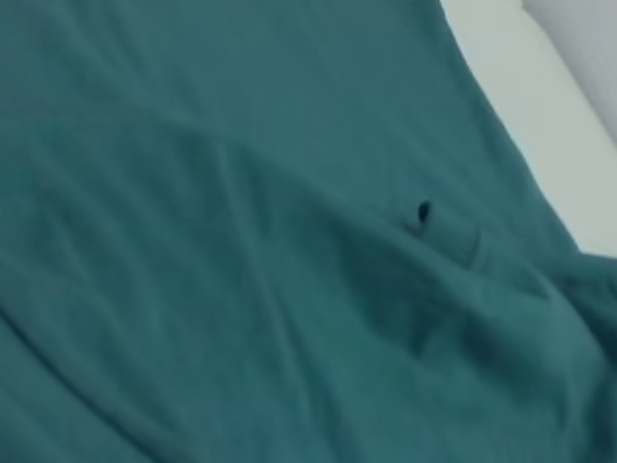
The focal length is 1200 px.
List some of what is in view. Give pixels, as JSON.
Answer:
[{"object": "shirt", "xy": [204, 337]}, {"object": "small dark label", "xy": [422, 211]}]

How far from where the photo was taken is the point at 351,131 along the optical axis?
0.525 metres

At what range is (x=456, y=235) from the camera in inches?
20.92

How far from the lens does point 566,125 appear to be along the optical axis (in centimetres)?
85.1

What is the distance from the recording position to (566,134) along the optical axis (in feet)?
2.740

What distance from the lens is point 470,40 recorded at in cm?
78.1

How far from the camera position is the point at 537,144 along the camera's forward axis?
757 mm

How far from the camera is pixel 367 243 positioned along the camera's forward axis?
455mm

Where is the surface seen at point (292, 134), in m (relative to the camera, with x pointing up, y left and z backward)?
(0.038, 0.006, -0.476)

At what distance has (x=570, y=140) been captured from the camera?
0.834 metres
